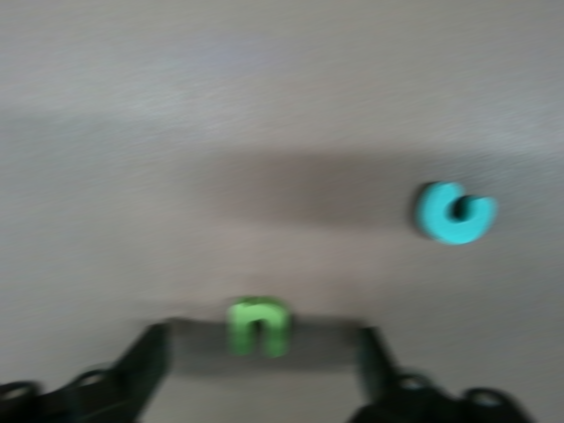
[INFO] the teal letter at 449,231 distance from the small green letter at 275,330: 0.081 m
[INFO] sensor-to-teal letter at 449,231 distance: 0.132 m
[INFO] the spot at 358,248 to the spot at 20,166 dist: 0.144 m
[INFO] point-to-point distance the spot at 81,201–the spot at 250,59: 0.091 m
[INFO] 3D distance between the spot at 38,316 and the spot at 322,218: 0.136 m
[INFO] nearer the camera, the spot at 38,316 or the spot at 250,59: the spot at 250,59
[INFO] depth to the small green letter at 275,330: 0.144 m
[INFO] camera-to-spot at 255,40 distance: 0.128 m
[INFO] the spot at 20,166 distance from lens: 0.140 m
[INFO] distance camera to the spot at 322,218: 0.141 m
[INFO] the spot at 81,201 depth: 0.142 m
